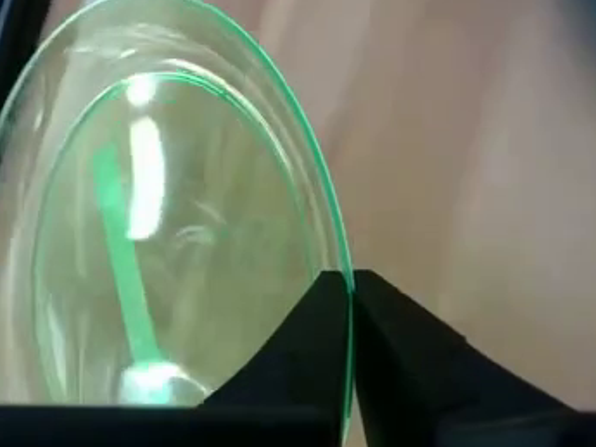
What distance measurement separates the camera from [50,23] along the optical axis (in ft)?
0.948

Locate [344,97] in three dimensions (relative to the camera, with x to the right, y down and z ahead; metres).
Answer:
(0.016, -0.044, 0.191)

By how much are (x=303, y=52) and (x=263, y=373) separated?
15.9cm

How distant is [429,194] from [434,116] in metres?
0.025

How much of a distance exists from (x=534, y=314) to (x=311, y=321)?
0.314ft

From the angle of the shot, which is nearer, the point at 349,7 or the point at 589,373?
the point at 589,373

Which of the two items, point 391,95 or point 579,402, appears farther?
point 391,95

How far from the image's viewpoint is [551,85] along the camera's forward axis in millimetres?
156

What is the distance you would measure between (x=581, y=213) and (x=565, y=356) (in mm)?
38

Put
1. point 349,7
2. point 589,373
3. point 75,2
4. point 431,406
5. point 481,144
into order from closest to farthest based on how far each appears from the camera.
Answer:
point 431,406 < point 589,373 < point 481,144 < point 349,7 < point 75,2

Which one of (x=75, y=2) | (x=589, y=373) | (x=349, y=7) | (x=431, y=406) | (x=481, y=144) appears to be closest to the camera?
(x=431, y=406)

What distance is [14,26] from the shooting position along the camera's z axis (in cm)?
29.0

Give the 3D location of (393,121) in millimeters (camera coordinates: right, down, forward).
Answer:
(31, -33, 181)

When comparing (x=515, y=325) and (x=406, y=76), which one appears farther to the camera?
(x=406, y=76)

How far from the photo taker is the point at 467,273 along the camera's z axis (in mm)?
163

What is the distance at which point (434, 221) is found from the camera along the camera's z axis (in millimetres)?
169

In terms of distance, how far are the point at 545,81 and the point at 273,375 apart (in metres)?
0.131

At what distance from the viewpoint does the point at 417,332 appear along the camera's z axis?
78 mm

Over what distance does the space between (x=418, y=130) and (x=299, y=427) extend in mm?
152

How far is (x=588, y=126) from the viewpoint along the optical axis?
5.88 inches

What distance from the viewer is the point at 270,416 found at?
1.39 inches

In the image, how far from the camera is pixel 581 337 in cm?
14.6

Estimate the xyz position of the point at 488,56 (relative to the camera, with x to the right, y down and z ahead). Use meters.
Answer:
(0.057, -0.051, 0.167)
